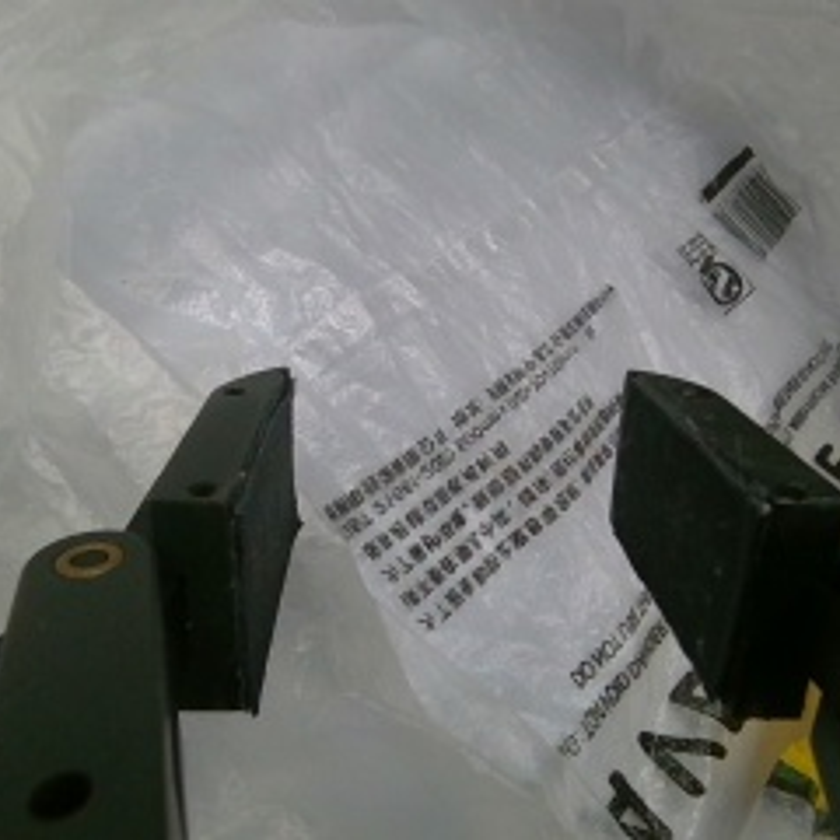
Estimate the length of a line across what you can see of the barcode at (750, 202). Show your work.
Real size ≈ 2.6 cm
Opposite edges: (721, 174), (783, 235)
Size in pixels = √((783 − 721)² + (235 − 174)²) = 87 px
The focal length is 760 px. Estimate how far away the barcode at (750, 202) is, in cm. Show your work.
Distance from the camera = focal length × real size ÷ size in pixels = 760 × 2.6 ÷ 87 = 22.7 cm
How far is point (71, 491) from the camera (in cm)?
12.1
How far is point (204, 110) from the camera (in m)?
0.16
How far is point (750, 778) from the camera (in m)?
0.14
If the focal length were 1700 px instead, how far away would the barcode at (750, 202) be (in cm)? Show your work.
Distance from the camera = focal length × real size ÷ size in pixels = 1700 × 2.6 ÷ 87 = 50.8 cm
